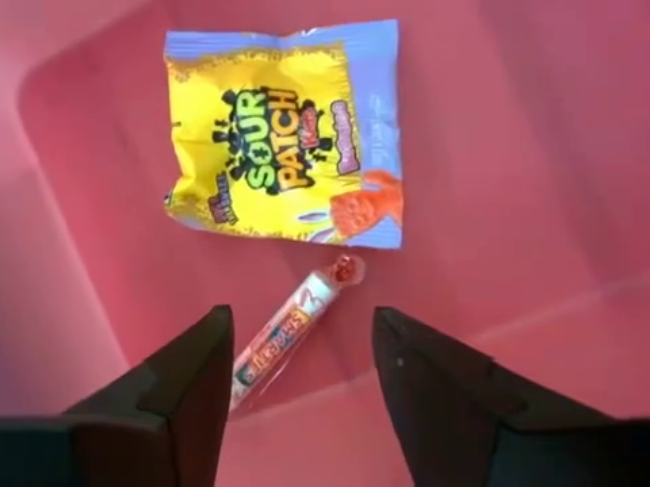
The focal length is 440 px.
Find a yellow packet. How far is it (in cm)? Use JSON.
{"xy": [282, 135], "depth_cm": 15.1}
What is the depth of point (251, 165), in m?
0.155
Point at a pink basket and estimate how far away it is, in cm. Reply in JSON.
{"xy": [532, 177], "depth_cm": 15.3}
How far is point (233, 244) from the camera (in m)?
0.174
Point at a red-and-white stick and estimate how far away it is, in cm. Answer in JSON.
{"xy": [282, 340], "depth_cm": 16.7}
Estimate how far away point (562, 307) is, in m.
0.155
